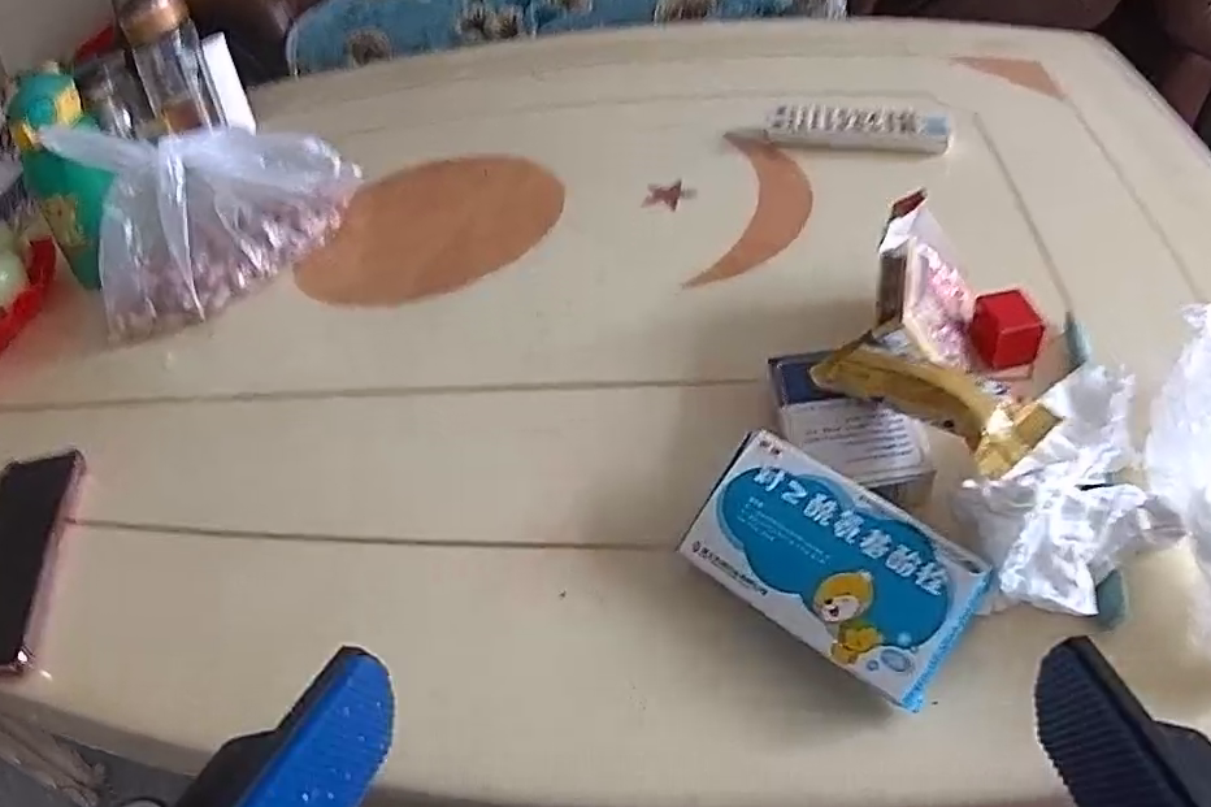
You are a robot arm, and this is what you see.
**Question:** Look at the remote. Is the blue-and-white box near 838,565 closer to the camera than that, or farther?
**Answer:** closer

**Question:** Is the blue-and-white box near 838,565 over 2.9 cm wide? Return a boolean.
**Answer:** true

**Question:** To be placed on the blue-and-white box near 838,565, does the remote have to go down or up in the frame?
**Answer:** down

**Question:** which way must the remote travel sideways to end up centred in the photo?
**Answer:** left

